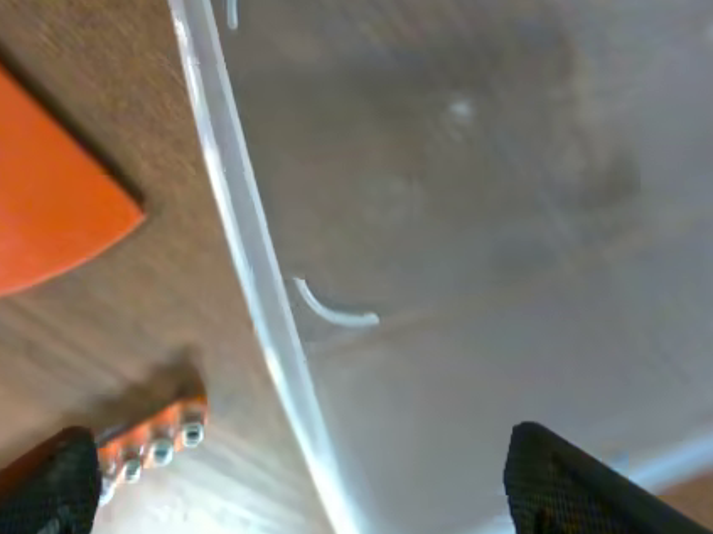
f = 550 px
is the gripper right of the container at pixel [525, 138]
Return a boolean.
false
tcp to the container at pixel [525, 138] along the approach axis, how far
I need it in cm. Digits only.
14.9
